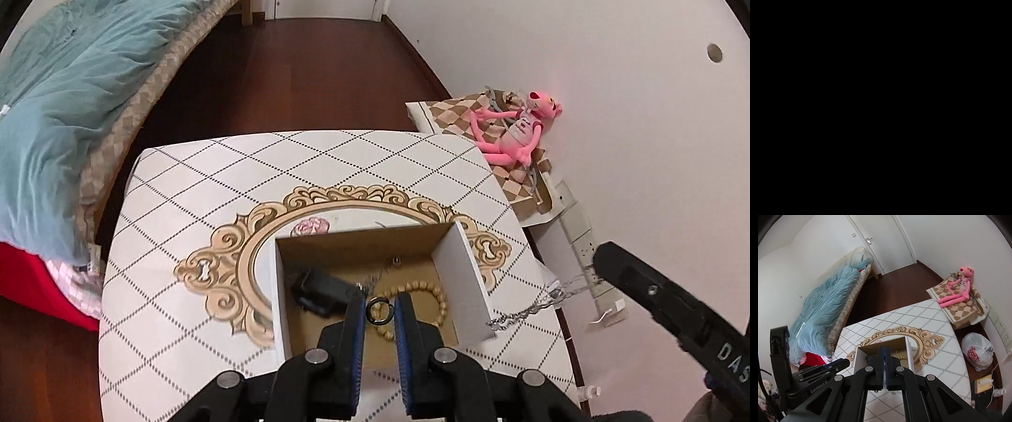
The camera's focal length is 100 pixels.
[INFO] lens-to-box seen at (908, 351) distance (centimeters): 24
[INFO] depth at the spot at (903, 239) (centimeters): 165
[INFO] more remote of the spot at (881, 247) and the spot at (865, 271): spot at (881, 247)
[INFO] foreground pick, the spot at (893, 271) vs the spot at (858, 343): spot at (858, 343)
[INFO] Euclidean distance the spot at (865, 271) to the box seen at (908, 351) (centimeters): 160
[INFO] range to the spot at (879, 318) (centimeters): 50
